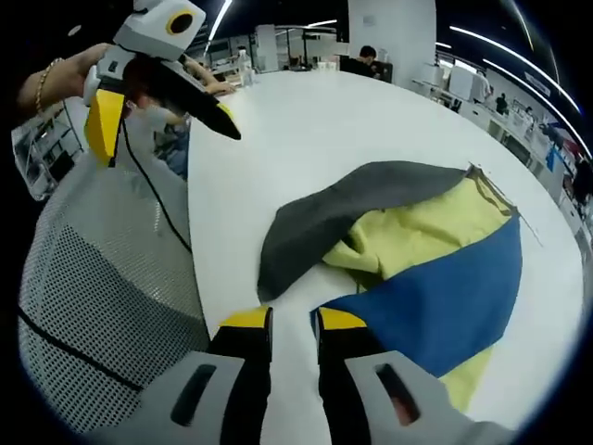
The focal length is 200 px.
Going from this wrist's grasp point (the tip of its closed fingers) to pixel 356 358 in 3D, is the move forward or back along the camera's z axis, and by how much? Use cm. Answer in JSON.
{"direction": "back", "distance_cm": 7.0}

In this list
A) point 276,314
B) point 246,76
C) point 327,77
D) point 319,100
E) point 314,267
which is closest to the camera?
point 276,314

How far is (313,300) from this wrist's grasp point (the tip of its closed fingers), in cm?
3.8

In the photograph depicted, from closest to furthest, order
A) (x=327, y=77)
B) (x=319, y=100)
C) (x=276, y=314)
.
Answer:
1. (x=276, y=314)
2. (x=319, y=100)
3. (x=327, y=77)

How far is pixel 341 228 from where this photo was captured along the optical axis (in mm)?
164

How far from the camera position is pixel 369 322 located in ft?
0.398

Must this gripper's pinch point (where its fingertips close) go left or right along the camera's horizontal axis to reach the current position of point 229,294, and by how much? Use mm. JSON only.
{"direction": "left", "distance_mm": 72}

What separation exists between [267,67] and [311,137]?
234.46 inches

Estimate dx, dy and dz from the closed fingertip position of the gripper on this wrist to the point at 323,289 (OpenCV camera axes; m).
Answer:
(0.016, 0.005, 0.041)

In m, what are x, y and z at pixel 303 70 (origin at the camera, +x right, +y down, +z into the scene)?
(0.081, -1.208, 1.221)

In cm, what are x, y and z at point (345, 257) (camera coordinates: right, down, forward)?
(4.3, 2.9, 15.9)

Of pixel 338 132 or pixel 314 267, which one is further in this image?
pixel 338 132

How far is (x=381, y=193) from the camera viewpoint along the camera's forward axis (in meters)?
0.202

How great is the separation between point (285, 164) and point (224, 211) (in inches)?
4.88

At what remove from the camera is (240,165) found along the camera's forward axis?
310mm

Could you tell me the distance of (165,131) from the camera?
0.753 metres

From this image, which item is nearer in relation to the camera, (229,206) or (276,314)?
(276,314)

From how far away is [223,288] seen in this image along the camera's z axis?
174 mm

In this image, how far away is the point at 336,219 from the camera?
17.1 centimetres

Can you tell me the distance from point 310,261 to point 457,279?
14.0 centimetres

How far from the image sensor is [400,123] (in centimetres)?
42.3

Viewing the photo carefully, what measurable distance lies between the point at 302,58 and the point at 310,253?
20.484ft

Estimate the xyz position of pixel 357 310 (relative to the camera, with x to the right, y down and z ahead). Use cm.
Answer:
(4.8, 6.6, 13.2)

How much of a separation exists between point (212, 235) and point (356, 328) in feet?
0.621

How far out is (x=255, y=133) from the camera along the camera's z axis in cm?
39.1

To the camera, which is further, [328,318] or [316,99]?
[316,99]

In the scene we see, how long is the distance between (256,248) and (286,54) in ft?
20.622
